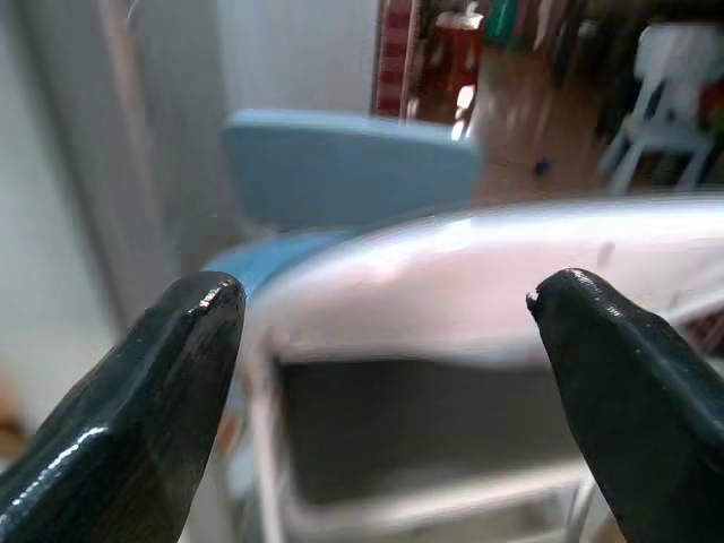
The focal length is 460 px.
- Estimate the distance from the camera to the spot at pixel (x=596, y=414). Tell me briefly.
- Close to 80mm.
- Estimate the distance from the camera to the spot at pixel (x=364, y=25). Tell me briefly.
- Close to 884mm.
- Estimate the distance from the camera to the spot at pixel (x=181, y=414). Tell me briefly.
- Close to 67mm.
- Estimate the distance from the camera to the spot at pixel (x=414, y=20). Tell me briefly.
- Close to 865mm.
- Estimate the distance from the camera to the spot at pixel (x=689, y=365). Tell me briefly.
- Close to 64mm.
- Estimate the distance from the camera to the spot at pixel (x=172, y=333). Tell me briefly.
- Close to 69mm.
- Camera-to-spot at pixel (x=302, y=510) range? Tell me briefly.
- About 450mm.
